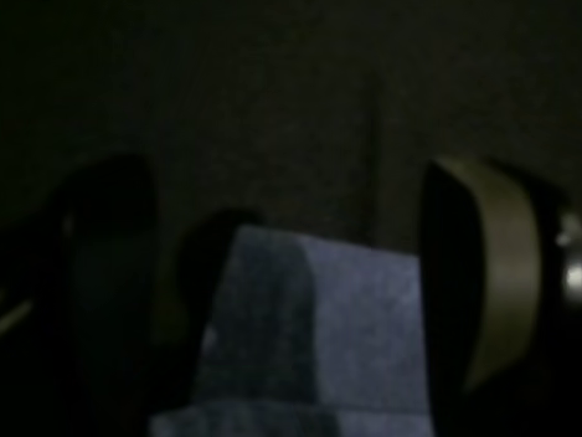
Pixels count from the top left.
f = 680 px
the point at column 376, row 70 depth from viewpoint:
9.0 in.
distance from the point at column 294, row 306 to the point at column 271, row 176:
1.8 in.
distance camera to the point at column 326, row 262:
7.5 in.
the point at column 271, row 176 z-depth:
8.3 in.
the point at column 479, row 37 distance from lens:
9.4 in.
